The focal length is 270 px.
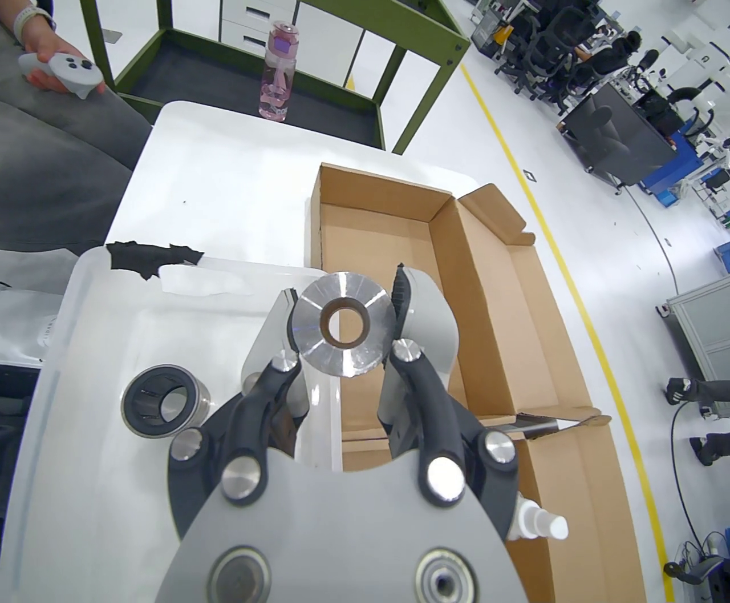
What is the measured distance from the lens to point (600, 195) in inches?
103.12

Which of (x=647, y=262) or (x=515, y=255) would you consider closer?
(x=515, y=255)

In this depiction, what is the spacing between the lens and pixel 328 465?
0.646 ft

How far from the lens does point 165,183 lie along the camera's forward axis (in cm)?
34.6

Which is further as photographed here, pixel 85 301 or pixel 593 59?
pixel 593 59

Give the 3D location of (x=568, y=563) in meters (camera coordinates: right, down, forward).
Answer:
(0.226, 0.289, 0.256)

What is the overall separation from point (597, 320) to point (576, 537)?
1848 millimetres

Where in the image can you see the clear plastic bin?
[68, 353]

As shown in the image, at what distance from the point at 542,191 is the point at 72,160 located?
262.7 cm

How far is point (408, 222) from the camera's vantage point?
45.2 cm

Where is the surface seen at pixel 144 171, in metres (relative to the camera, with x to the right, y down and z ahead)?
(-0.276, -0.155, 0.343)

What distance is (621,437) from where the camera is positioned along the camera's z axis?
1.296m

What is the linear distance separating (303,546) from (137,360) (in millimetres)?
293

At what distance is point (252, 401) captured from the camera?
7.5cm

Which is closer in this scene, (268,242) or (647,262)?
(268,242)

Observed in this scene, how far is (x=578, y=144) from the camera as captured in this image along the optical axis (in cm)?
289.3

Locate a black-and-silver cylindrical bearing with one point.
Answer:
[163,401]

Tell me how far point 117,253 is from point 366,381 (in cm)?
26.5

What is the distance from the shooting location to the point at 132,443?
231 mm
